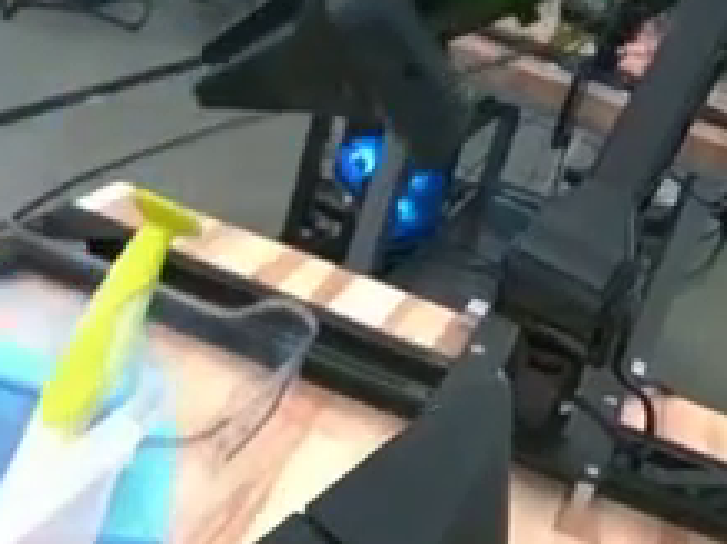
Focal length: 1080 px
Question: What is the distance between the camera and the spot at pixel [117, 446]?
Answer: 39.7 cm

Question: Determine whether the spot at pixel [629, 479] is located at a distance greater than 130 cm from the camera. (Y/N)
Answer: N

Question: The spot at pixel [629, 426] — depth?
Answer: 73.3 cm

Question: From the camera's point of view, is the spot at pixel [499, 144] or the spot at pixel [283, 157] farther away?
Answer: the spot at pixel [283, 157]

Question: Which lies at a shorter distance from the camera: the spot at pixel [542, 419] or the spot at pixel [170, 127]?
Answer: the spot at pixel [542, 419]

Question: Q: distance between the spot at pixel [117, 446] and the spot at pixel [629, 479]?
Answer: 40.2 cm

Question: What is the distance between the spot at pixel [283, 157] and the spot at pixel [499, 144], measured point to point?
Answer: 83.2 cm

